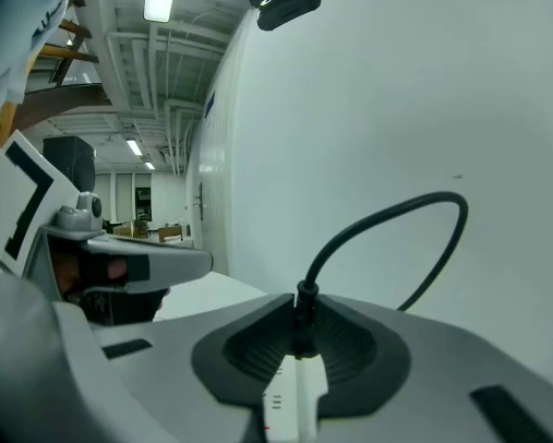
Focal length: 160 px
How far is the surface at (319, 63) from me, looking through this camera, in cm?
21.4cm

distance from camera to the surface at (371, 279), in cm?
19.5cm

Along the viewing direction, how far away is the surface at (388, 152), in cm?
15.4cm

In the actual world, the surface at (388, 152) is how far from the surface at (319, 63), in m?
0.216m

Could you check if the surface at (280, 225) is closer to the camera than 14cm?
No

